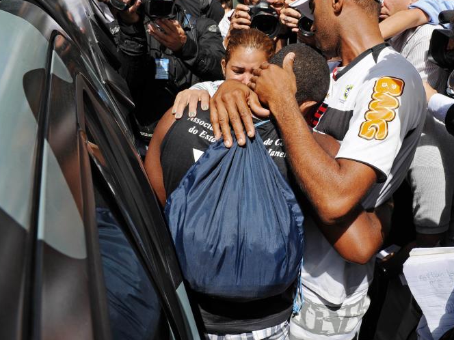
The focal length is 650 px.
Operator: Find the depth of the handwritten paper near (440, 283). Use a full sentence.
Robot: From the viewpoint of this photo, the handwritten paper near (440, 283) is 129.5 centimeters away.
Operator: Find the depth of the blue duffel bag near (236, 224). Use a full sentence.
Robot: From the viewpoint of this photo, the blue duffel bag near (236, 224) is 139.0 centimeters away.
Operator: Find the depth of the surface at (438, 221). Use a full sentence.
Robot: From the viewpoint of this photo, the surface at (438, 221) is 206.6 centimeters away.
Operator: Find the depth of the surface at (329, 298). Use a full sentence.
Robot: From the viewpoint of this photo, the surface at (329, 298) is 175.8 centimeters away.
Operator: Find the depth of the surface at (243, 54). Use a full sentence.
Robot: From the viewpoint of this photo, the surface at (243, 54) is 188.3 centimeters away.
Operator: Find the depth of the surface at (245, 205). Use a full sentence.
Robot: From the viewpoint of this photo, the surface at (245, 205) is 140.4 centimeters away.
